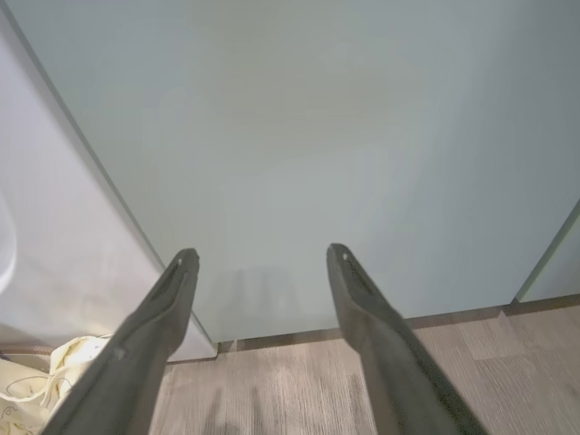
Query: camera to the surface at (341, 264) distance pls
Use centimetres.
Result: About 10 centimetres.
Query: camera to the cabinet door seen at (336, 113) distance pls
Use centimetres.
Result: About 22 centimetres.
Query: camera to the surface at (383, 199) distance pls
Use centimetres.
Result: About 28 centimetres.
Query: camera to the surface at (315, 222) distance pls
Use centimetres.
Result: About 29 centimetres.
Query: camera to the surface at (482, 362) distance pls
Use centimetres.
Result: About 48 centimetres.
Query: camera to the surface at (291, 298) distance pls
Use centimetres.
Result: About 38 centimetres.
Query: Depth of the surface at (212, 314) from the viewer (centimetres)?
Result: It's 39 centimetres away.
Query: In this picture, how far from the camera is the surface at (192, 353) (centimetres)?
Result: That's 47 centimetres.
